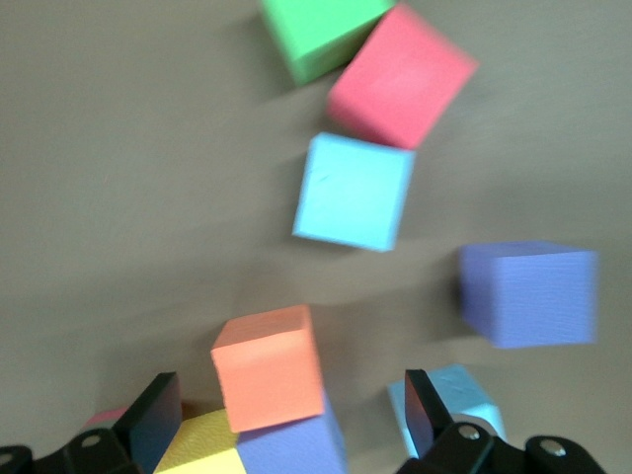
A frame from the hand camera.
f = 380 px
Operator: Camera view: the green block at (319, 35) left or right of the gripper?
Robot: right
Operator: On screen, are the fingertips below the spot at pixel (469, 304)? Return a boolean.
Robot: true
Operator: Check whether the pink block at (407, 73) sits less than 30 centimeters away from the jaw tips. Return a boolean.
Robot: true
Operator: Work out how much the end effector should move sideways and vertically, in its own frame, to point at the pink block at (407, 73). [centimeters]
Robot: right: 6.4, up: 14.9
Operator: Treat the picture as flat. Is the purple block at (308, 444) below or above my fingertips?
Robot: below
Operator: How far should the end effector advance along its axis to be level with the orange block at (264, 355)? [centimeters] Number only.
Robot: 7.5
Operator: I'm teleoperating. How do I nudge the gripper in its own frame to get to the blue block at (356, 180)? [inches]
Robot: right: 1.4, up: 3.4, forward: 3.1
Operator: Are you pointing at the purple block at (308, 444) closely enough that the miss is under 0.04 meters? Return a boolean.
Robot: false
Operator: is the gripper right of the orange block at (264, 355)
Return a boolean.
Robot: true
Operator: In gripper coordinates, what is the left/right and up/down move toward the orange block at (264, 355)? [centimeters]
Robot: left: 2.3, down: 2.2
